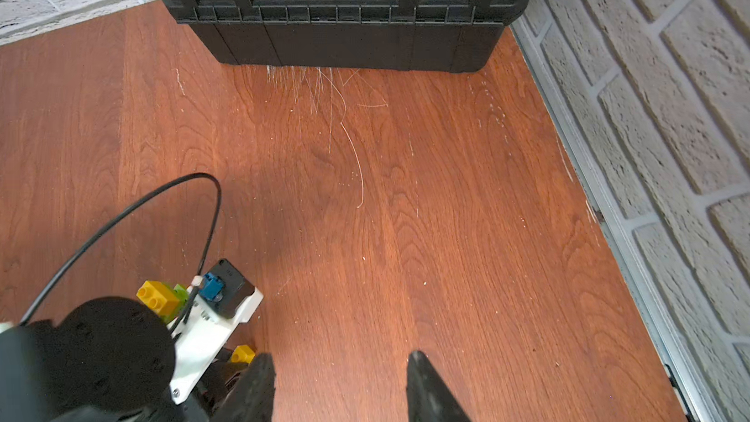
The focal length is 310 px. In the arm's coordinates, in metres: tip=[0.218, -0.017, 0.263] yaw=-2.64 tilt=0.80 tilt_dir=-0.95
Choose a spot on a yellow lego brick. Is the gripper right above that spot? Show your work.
Yellow lego brick: pixel (151, 289)
Spot straight below the gripper: (370, 326)
Error right in the image: about -0.184 m
Error up in the image: about 0.030 m
Image right, in the arm's axes = (cos(yaw), sin(yaw)) = (cos(-2.64), sin(-2.64)) = (-0.877, -0.481)
Image up, in the arm's axes = (-sin(yaw), cos(yaw)) = (0.481, -0.877)
Move = error right * image right + error up * image up = -0.184 * (-0.877, -0.481) + 0.030 * (0.481, -0.877) = (0.176, 0.062) m
Goal = tip + move = (0.218, -0.017) + (0.176, 0.062) = (0.394, 0.045) m
Distance to move = sqrt(0.176^2 + 0.062^2) = 0.187 m
Lined up (within 0.02 m)? 0.187 >= 0.02, so no
